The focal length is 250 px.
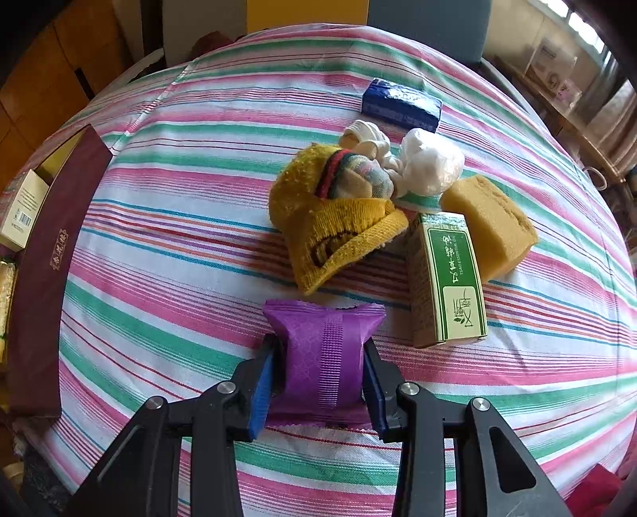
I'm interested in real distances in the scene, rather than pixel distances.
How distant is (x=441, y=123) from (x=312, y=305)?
0.244 metres

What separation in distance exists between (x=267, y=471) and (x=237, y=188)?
18.0 centimetres

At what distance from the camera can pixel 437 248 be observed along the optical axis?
0.115 meters

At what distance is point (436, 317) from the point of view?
103 mm

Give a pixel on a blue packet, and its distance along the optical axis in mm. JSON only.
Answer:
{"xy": [402, 104], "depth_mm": 170}

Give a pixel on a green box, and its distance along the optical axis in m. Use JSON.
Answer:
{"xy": [448, 278], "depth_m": 0.109}

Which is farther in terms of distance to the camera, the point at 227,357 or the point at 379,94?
the point at 379,94

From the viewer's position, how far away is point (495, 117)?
0.701ft

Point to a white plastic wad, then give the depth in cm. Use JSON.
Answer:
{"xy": [430, 163], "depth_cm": 12.0}

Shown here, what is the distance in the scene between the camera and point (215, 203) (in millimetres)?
155

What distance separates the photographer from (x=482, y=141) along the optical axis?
0.193 meters

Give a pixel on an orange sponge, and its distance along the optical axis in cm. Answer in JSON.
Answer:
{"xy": [492, 223], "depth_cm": 11.7}

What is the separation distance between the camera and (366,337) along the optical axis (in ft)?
0.317

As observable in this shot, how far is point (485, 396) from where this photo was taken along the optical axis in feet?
0.373

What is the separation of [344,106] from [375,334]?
213 mm

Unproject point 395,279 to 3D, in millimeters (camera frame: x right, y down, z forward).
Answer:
(46, 1, 138)

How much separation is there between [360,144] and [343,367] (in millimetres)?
117

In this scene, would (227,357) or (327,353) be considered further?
(227,357)

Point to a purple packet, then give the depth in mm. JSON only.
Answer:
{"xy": [325, 358], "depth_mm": 89}

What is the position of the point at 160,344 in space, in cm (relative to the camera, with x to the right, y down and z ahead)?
(-9.4, 4.0, 12.0)

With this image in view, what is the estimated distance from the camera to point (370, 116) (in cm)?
19.4

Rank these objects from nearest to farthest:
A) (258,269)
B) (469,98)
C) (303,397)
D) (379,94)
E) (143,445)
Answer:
(143,445) → (303,397) → (258,269) → (379,94) → (469,98)

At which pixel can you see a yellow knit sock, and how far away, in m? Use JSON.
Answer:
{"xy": [327, 223], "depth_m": 0.113}
